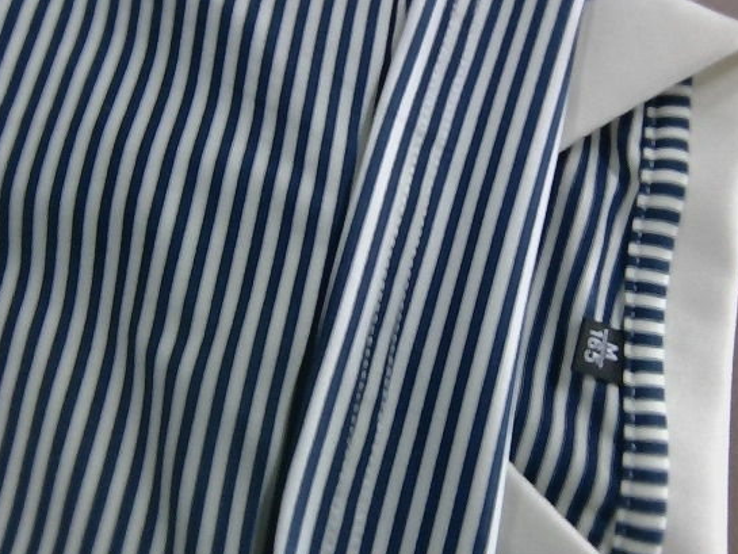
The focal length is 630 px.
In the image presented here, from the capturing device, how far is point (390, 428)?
147mm

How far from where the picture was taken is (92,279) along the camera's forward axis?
0.151 meters

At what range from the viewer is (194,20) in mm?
161

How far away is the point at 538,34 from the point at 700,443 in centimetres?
11.2

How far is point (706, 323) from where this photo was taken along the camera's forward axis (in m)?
0.164

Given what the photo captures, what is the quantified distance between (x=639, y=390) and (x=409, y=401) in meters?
0.059

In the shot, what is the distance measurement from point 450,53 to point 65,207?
105 mm

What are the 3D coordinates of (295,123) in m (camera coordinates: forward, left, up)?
(0.158, 0.018, 0.039)

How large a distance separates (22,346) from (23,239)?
1.02 inches

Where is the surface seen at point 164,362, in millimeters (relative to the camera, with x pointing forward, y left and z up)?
(147, 48, -20)

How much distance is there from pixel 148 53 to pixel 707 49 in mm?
145

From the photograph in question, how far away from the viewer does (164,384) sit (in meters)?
0.147

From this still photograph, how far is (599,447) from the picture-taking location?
0.155 m

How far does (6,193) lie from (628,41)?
163 mm

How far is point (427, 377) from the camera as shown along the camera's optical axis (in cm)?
14.9

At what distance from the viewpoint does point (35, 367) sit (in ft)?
0.481

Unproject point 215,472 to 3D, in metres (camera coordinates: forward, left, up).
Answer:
(0.145, 0.036, -0.046)

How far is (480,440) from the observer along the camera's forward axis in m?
0.144

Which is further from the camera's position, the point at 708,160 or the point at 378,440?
the point at 708,160

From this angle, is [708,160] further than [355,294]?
Yes

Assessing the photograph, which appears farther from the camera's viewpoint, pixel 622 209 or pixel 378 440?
pixel 622 209
